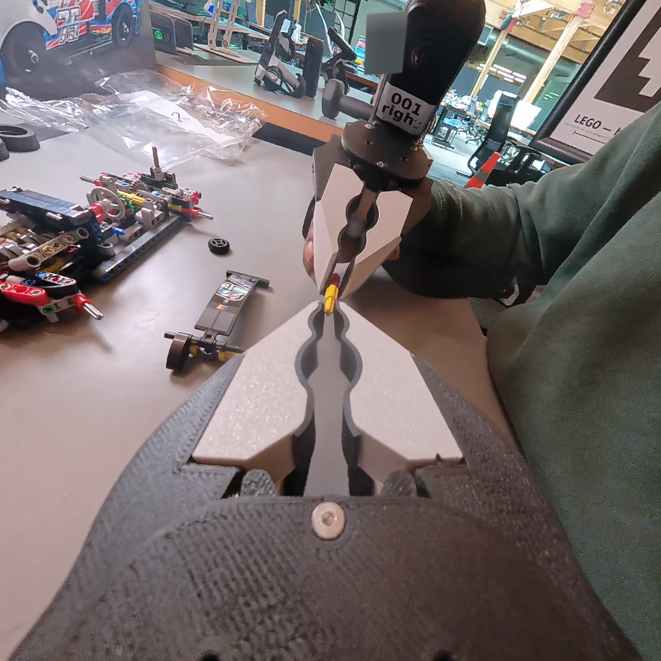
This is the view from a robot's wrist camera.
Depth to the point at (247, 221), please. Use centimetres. 34.5 centimetres
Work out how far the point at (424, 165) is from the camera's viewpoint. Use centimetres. 21.8 centimetres
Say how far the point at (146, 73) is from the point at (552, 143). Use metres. 0.749 metres
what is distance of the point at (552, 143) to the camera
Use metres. 0.537 metres
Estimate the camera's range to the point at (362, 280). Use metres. 0.178 metres
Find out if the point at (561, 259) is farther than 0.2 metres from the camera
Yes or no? yes
